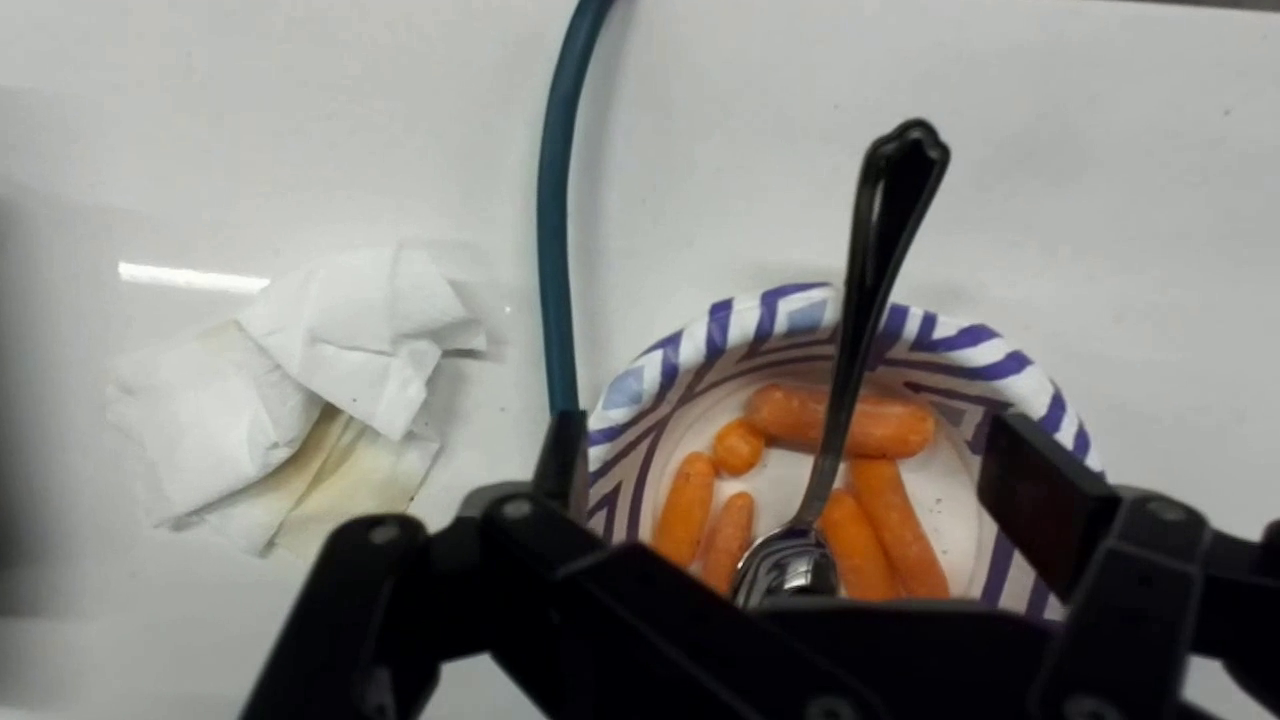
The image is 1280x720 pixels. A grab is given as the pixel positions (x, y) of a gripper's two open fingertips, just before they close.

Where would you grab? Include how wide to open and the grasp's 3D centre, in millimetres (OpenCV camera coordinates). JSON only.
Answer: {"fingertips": [[362, 213], [425, 460]], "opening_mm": 76, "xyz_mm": [-75, -7, 220]}

